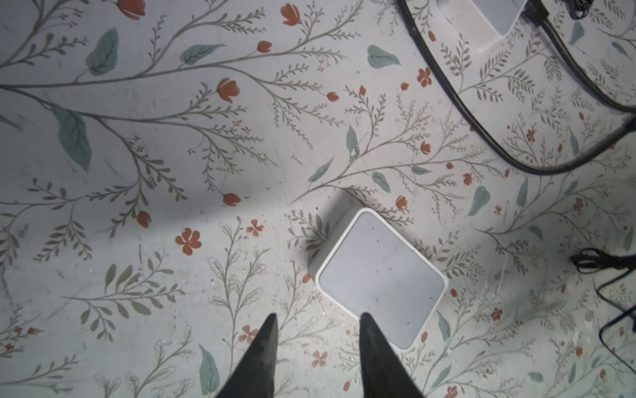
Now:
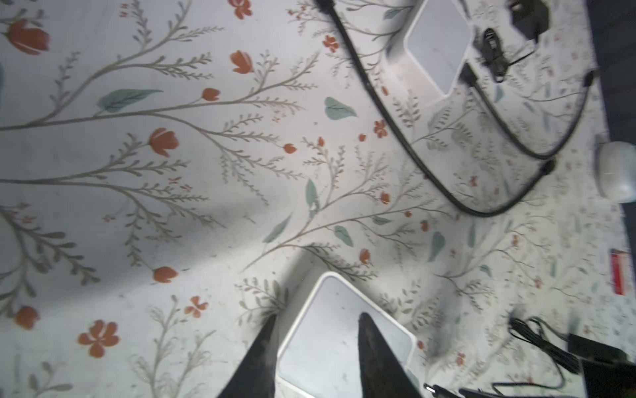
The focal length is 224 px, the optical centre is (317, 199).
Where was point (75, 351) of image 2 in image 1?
[173, 248]
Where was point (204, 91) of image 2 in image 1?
[259, 43]
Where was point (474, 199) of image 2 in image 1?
[530, 155]
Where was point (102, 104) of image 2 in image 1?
[183, 58]
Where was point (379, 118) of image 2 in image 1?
[423, 66]
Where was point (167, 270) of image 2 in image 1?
[233, 196]
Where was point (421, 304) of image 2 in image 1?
[457, 255]
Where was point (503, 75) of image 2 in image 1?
[586, 9]
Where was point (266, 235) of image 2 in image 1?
[311, 175]
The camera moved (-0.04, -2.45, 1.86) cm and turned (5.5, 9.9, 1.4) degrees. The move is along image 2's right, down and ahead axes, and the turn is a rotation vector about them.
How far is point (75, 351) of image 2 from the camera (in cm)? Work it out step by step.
In image 1: (173, 248)
Lens distortion: small, but non-square pixels can throw off triangulation
Depth by eye ≈ 11.4 cm
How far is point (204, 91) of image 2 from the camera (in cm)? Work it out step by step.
In image 1: (259, 43)
Lens distortion: small, but non-square pixels can throw off triangulation
Depth by eye ≈ 14.8 cm
